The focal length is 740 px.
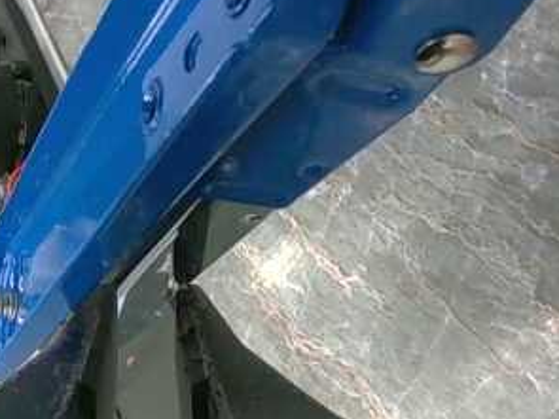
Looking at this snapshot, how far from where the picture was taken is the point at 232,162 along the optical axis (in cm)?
11.2

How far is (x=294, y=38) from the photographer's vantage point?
8.4 cm

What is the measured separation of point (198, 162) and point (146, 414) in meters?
0.230

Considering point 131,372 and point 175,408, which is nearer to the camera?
point 175,408

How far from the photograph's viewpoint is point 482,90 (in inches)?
7.96

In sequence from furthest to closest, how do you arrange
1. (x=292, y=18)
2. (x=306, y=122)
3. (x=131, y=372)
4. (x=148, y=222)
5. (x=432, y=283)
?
1. (x=131, y=372)
2. (x=432, y=283)
3. (x=148, y=222)
4. (x=306, y=122)
5. (x=292, y=18)

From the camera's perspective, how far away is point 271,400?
0.293ft

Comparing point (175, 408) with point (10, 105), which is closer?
point (175, 408)

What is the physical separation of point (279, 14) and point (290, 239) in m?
0.175

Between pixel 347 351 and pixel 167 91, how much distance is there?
0.479 feet

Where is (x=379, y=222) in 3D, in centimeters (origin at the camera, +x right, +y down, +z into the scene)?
(2.9, 0.4, 22.6)

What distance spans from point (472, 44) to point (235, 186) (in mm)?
43

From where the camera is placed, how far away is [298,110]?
0.101m

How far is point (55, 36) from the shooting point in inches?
15.39

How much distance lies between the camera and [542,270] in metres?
0.190

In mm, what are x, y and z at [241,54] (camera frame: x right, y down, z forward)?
(-5, -18, 86)

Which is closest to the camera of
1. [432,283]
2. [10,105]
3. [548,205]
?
[548,205]

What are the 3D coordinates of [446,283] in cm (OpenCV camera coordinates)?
(4.4, 2.0, 20.9)

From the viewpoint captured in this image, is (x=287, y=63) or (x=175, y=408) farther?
(x=175, y=408)

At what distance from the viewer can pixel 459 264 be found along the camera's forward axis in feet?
0.677

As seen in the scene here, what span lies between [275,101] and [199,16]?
1.6 centimetres

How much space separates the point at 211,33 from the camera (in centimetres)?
9.4

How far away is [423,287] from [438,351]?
0.059 ft
